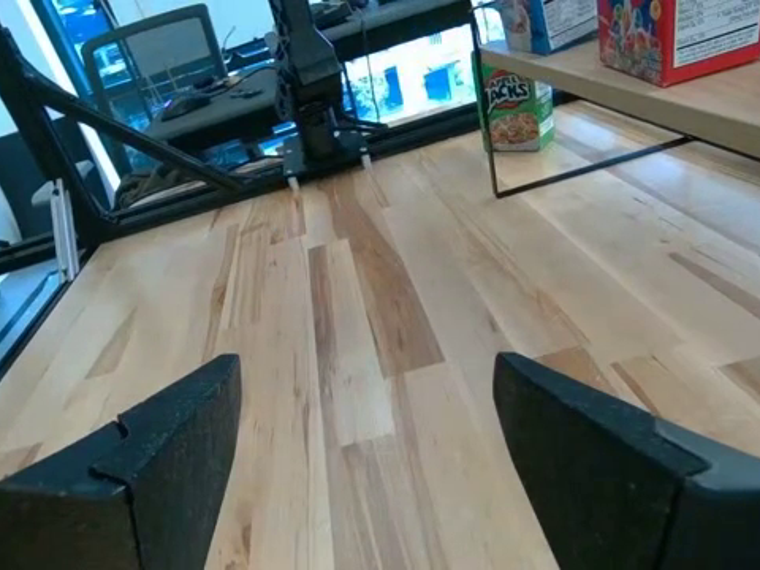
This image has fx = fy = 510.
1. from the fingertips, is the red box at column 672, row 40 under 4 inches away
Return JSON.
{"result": false}
